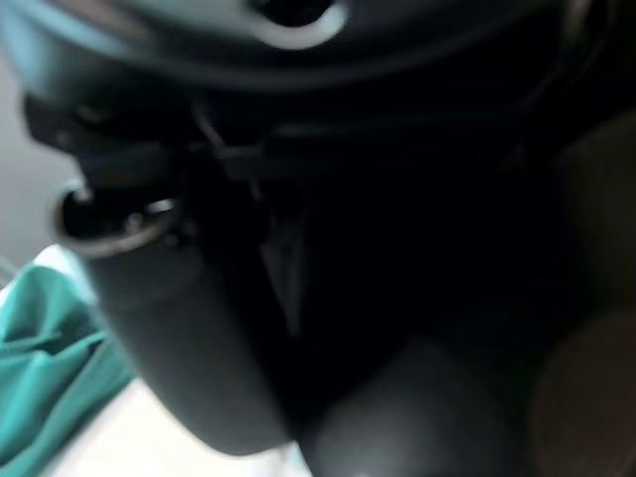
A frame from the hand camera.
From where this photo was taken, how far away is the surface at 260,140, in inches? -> 2.9in
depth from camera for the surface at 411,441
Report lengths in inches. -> 2.8in
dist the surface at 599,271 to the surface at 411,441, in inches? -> 2.2in
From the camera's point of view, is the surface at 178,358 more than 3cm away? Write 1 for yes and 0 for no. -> 1
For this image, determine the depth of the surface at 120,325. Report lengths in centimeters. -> 5.9cm
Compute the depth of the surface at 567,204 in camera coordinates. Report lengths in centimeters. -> 6.7cm
